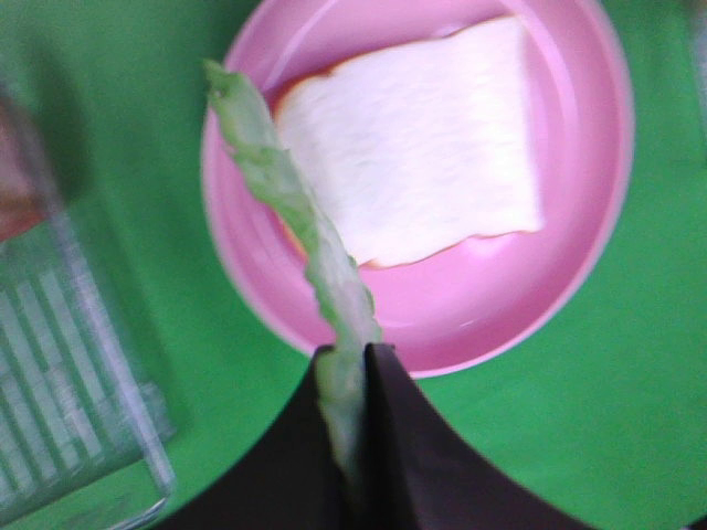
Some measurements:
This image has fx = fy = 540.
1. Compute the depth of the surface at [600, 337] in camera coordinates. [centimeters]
approx. 35.2 centimeters
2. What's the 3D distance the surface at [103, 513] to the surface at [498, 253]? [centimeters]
approx. 24.3 centimeters
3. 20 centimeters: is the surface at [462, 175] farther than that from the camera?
yes
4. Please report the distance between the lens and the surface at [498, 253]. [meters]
approx. 0.303 meters
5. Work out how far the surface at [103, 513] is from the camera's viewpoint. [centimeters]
approx. 27.2 centimeters
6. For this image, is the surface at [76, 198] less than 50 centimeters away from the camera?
yes
